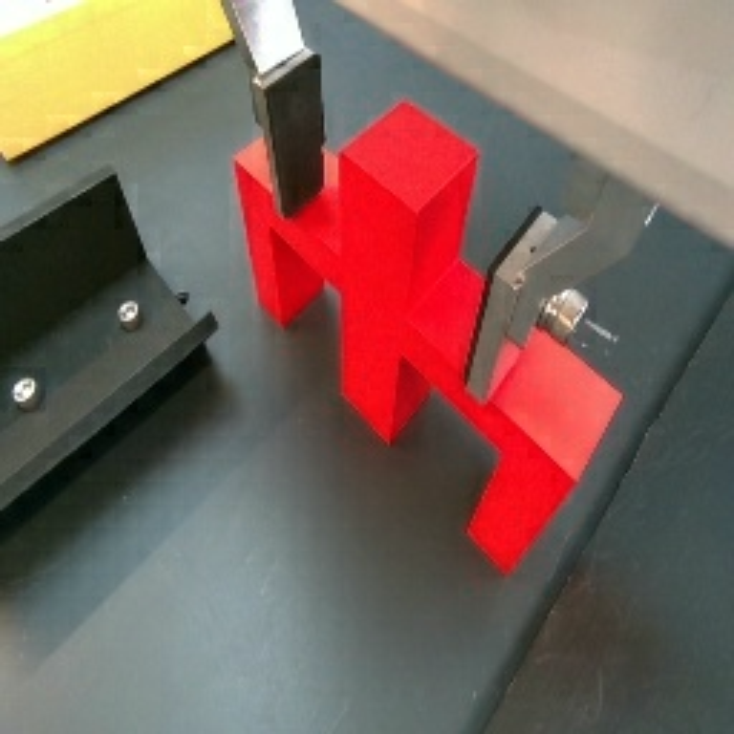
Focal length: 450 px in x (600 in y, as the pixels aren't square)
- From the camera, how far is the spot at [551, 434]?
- 129 mm
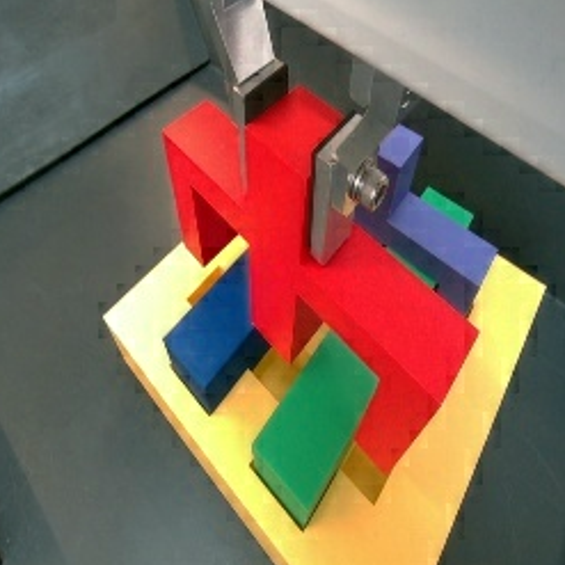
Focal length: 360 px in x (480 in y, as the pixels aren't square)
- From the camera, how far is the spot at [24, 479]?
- 247 mm
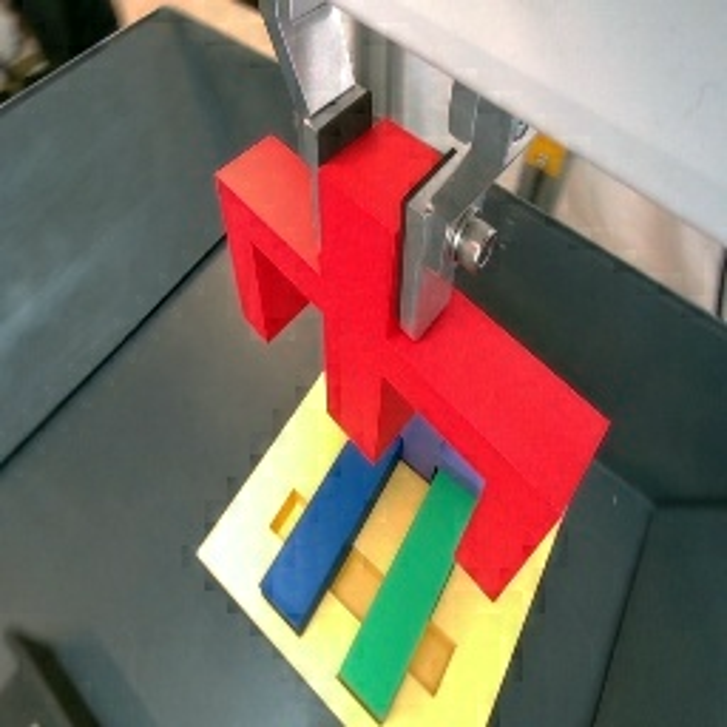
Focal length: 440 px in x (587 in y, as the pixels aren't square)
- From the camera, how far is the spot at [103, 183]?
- 495 mm
